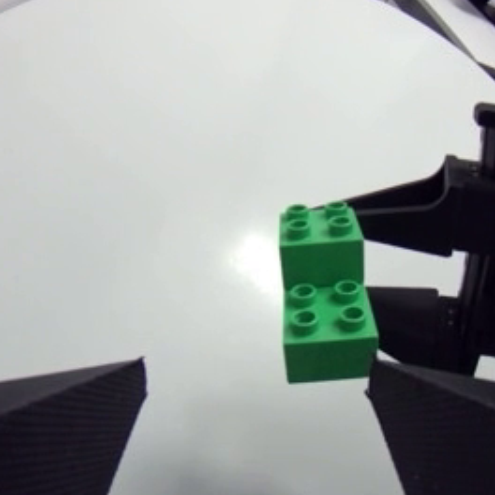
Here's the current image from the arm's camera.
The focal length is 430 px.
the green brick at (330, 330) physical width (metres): 0.031
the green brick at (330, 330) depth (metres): 0.138
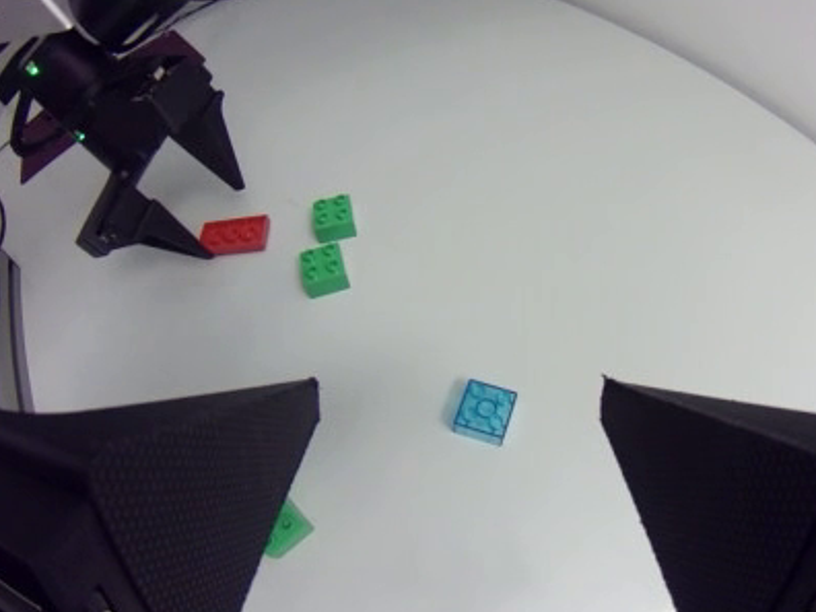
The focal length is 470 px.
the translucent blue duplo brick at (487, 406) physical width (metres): 0.031
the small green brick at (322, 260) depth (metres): 0.334
